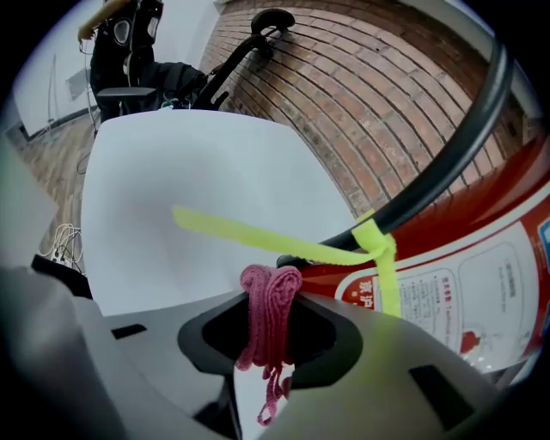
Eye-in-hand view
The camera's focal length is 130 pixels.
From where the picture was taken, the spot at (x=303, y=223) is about 10.1 inches away.
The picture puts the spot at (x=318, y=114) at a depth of 14.5 inches.
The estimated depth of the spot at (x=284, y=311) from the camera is 3.3 inches.
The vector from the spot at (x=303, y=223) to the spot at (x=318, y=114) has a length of 16.9 inches.
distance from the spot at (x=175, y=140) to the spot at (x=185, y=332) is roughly 11.1 inches
